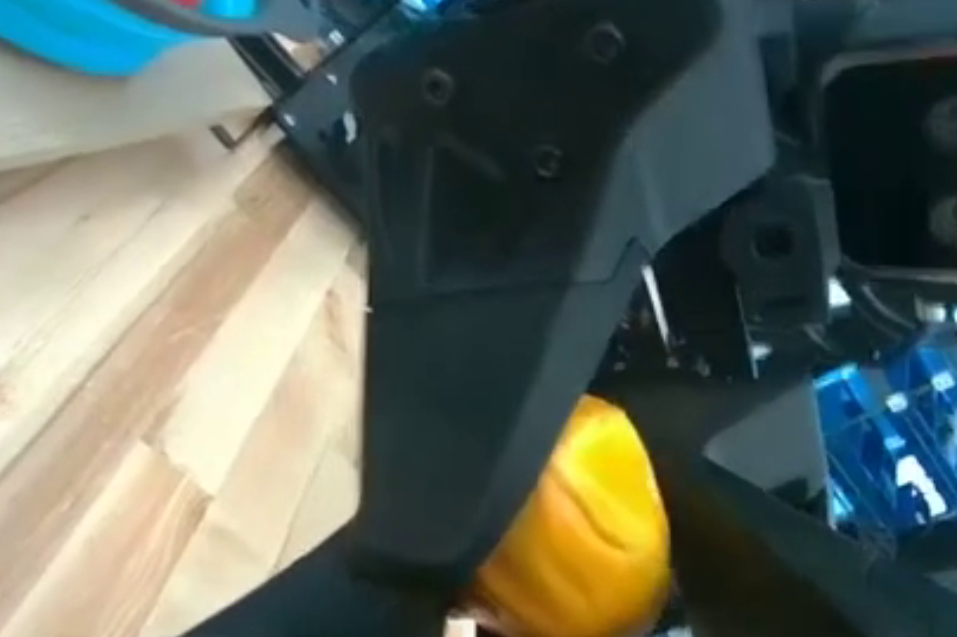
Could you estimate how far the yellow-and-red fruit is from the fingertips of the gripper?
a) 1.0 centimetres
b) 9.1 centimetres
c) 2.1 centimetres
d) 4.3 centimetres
c) 2.1 centimetres
